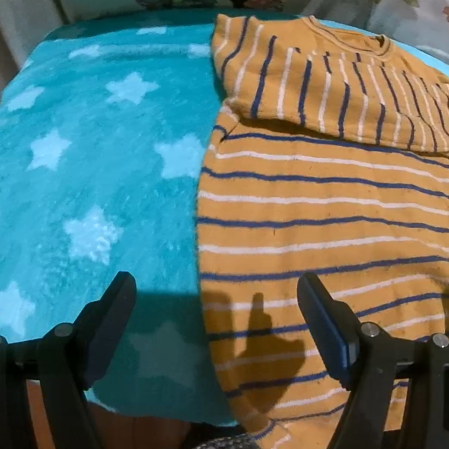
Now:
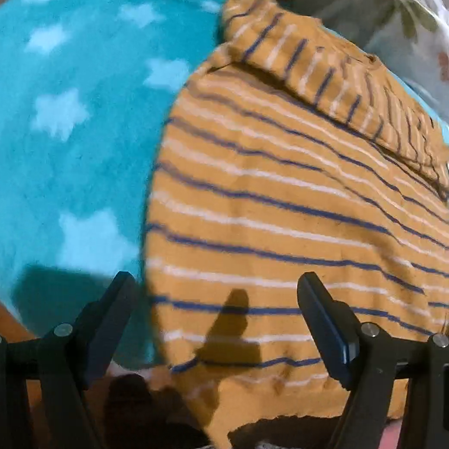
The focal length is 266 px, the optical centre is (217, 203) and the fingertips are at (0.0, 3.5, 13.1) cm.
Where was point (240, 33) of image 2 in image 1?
[239, 82]
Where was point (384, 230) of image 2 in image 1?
[433, 257]
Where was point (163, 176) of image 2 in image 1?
[210, 283]
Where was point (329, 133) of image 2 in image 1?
[362, 162]
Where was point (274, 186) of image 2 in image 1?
[318, 256]
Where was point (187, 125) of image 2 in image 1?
[218, 216]
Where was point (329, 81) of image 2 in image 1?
[349, 103]
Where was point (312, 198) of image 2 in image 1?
[357, 254]
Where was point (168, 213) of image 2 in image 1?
[223, 316]
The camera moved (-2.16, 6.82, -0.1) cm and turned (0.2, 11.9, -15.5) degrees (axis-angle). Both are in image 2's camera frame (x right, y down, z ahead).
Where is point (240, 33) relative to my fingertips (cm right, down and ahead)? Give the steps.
Same point in image 1: (239, 82)
Lens distortion: too large to triangulate
Depth by eye ≈ 23.8 cm
Right of the camera ≈ 2.4 cm
Down from the camera ≈ -17.9 cm
From the fingertips = (right, down, depth) - fingertips = (2.4, -17.9, 23.8) - (0.0, 3.5, 13.1) = (2.4, -21.4, 10.7) cm
Between the fingers? no
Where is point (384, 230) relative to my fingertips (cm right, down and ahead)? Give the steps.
Same point in image 1: (433, 257)
Lens distortion: too large to triangulate
Depth by eye ≈ 21.2 cm
Right of the camera ≈ 15.6 cm
Down from the camera ≈ 2.5 cm
From the fingertips = (right, down, depth) - fingertips = (15.6, 2.5, 21.2) - (0.0, 3.5, 13.1) = (15.6, -1.0, 8.1) cm
Between the fingers? no
